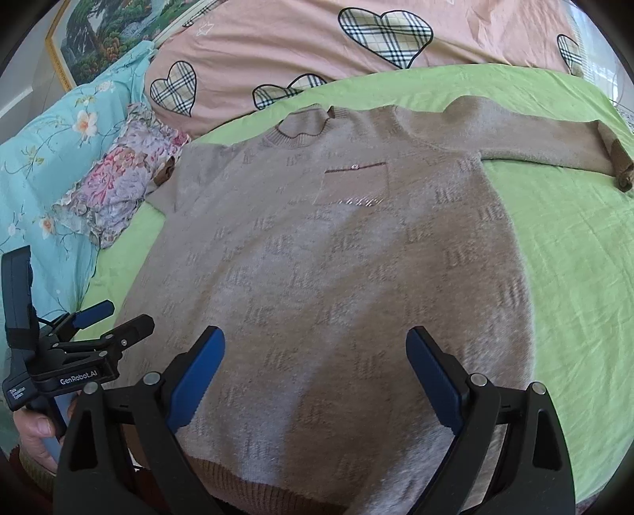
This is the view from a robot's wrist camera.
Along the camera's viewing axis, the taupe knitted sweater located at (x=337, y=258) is 20.4 centimeters out.
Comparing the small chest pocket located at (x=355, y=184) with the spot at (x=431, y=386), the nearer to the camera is the spot at (x=431, y=386).
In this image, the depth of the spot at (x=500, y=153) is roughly 19.0 centimeters.
